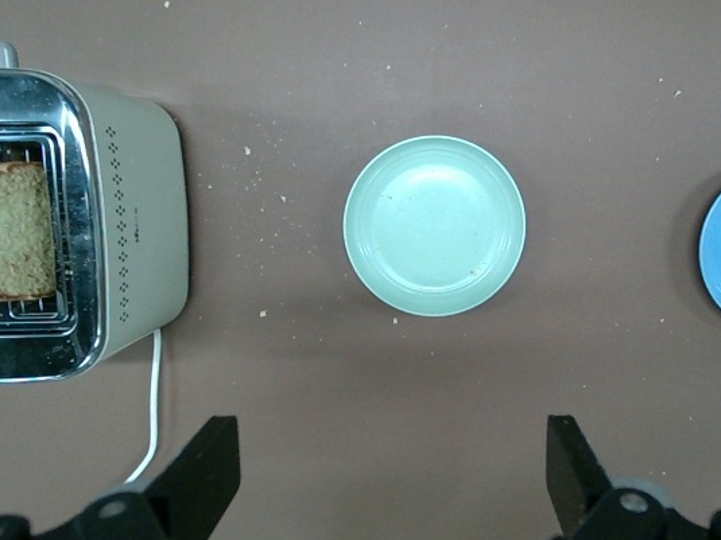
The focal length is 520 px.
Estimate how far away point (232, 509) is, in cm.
61.9
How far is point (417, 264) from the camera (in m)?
0.59
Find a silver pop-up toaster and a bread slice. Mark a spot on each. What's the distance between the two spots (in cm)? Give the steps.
Silver pop-up toaster: at (107, 146), depth ≈ 42.3 cm
Bread slice: at (23, 247), depth ≈ 39.7 cm
Difference across the image ≈ 9.5 cm
Depth difference = 42.3 − 39.7 = 2.6 cm
Distance = √(difference across the image² + depth difference²) = √(9.5² + 2.6²) = 9.8 cm
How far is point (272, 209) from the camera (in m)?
0.58
